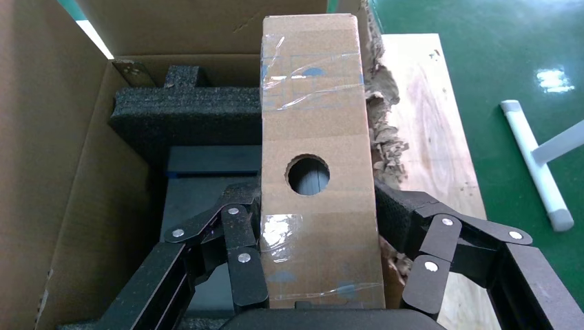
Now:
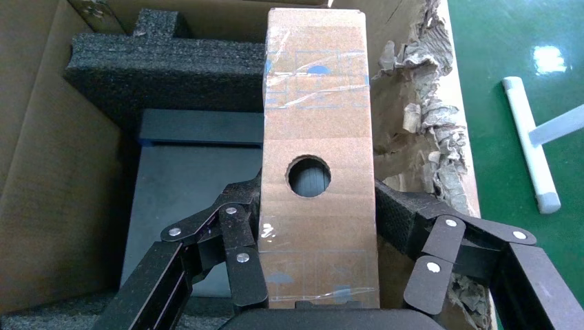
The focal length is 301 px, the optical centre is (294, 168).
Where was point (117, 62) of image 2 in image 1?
[151, 109]
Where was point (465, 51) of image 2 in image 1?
[461, 79]
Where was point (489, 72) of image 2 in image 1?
[487, 97]
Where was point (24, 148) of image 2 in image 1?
[79, 182]
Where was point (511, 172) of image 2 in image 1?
[519, 191]
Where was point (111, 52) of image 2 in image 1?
[147, 102]
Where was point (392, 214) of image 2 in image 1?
on the gripper
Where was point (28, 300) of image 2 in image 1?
[78, 312]
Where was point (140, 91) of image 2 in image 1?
[169, 131]
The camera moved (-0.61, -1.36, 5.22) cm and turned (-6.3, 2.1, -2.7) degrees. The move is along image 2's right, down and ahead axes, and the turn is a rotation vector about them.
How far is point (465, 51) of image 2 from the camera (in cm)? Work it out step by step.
In image 1: (461, 79)
Lens distortion: small
Without the rotation = (461, 79) rotated by (6.3, -2.1, 2.7) degrees = (458, 52)
Disparity in x = 458 − 465 = -7 px, too small to triangulate
Depth ≈ 144.4 cm
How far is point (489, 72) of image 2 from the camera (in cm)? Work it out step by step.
In image 1: (487, 97)
Lens distortion: small
Without the rotation = (487, 97) rotated by (6.3, -2.1, 2.7) degrees = (481, 72)
Disparity in x = 481 − 489 = -8 px, too small to triangulate
Depth ≈ 143.2 cm
